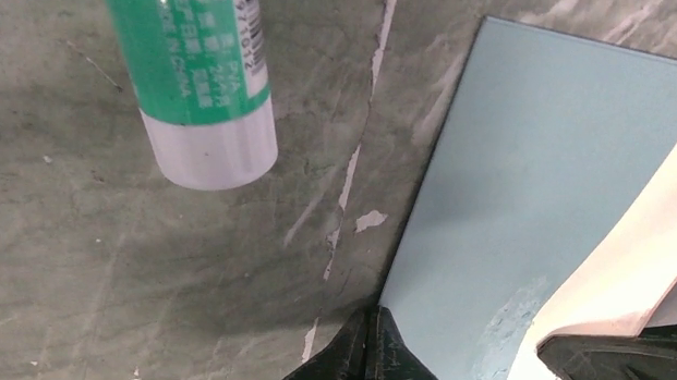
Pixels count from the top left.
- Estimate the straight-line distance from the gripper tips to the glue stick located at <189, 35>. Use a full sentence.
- The gap between the jaw tips and the glue stick located at <189, 35> is about 4.1 inches.
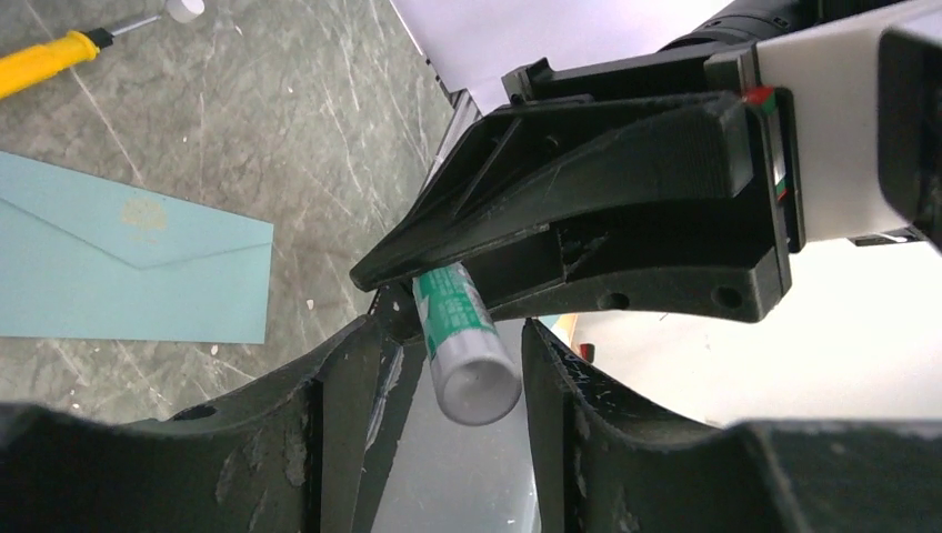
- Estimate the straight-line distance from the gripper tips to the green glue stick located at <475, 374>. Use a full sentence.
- The gap between the jaw tips and the green glue stick located at <475, 374> is about 1.8 inches.
